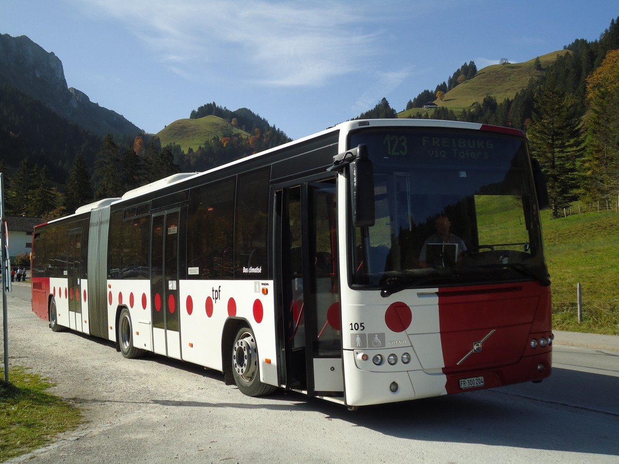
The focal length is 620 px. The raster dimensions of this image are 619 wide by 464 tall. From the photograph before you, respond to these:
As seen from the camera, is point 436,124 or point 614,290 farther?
point 614,290

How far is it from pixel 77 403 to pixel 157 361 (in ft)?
14.1

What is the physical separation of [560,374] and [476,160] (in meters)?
4.69

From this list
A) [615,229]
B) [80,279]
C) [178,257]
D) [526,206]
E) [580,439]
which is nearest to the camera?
[580,439]

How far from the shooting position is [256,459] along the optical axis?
18.4ft

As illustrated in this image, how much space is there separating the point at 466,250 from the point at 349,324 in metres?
1.49

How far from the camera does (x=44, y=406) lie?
820cm

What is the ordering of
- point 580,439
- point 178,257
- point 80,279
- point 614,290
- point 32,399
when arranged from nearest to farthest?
point 580,439 → point 32,399 → point 178,257 → point 80,279 → point 614,290

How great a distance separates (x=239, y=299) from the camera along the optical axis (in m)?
8.71

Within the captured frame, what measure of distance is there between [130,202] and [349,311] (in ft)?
28.1

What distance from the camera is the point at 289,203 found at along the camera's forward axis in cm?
775

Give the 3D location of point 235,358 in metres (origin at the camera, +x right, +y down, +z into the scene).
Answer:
(-1.05, 1.81, 8.87)

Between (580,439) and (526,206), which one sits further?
(526,206)

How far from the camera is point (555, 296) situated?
2178 centimetres

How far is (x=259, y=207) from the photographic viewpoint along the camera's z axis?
330 inches

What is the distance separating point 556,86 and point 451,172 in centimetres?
7211

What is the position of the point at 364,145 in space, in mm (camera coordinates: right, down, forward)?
(555, -870, 6191)

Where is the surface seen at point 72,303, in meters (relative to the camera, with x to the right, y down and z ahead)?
(-6.78, 2.06, 17.70)

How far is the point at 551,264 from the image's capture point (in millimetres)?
33000

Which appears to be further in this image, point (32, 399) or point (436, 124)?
point (32, 399)

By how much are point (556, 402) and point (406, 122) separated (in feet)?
13.1

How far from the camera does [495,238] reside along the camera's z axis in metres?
6.79

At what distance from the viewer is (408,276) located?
20.7 feet
